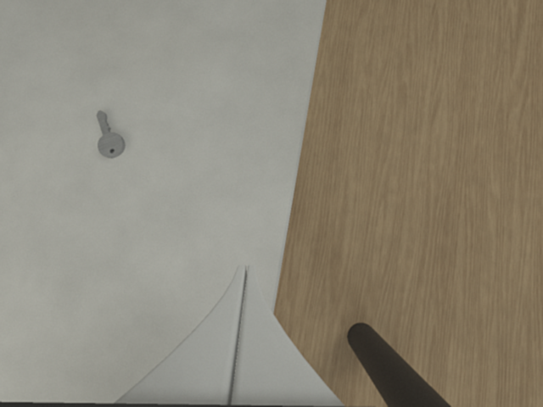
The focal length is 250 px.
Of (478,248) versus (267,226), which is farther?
(478,248)

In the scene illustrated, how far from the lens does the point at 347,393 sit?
75.8 cm

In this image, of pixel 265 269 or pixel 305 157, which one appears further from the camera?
pixel 305 157

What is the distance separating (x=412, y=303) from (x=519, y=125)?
2.321ft

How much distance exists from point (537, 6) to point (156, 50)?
140.8 centimetres

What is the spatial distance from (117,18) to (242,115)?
0.486ft

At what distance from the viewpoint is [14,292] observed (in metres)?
0.19

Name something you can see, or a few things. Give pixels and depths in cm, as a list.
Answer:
- key (109, 139): 20.1 cm

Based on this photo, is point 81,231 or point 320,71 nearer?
point 81,231

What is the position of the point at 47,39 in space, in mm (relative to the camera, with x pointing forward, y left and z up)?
(222, 200, 146)

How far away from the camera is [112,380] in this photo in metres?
0.18

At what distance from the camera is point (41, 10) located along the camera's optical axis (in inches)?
8.92

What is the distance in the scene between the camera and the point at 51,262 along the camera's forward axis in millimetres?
192

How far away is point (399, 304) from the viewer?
787 millimetres

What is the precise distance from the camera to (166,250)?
0.619 feet

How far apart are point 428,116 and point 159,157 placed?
96.6cm

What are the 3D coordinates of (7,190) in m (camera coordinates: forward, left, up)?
(0.203, 0.215, 0.011)

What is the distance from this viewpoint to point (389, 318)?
0.78 m
